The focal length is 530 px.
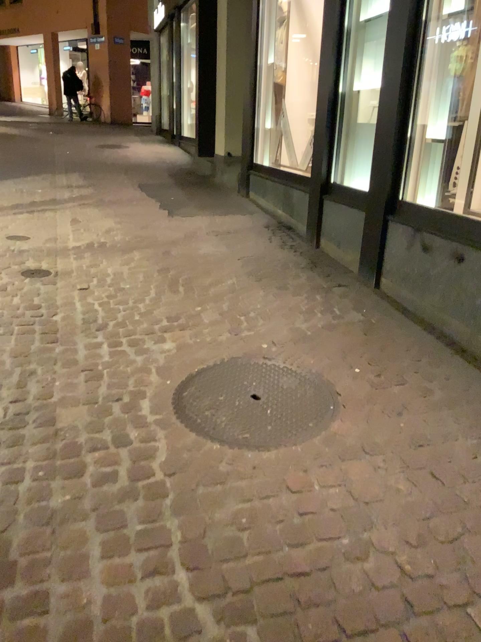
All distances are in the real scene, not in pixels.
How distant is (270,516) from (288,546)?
0.13 m

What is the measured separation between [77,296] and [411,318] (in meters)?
2.05

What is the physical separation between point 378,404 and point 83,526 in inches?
51.4

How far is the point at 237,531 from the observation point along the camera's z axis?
5.39 feet

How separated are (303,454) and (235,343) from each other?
94 centimetres

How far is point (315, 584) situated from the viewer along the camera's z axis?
1.48m

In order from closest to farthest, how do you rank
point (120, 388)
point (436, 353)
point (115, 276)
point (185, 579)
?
1. point (185, 579)
2. point (120, 388)
3. point (436, 353)
4. point (115, 276)

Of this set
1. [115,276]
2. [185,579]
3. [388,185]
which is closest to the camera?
[185,579]

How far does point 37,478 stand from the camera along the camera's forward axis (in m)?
1.83

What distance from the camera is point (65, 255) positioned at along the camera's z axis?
4.09m

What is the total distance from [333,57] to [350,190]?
3.37 feet

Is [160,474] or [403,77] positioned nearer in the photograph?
[160,474]

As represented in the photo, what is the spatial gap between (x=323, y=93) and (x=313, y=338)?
2.33m

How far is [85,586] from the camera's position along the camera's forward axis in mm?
1460

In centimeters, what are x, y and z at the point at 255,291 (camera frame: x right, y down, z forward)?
(11, -15, 354)

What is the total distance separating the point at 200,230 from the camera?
4.90 m

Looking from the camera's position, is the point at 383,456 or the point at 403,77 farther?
the point at 403,77

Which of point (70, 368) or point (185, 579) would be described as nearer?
point (185, 579)

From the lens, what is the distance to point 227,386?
2.45 m

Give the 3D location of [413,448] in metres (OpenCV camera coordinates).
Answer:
(0.66, 0.51, 2.03)

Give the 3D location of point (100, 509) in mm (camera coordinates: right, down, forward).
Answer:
(-450, 629, 1720)

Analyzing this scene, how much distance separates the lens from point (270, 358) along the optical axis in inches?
106

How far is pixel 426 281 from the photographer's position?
121 inches
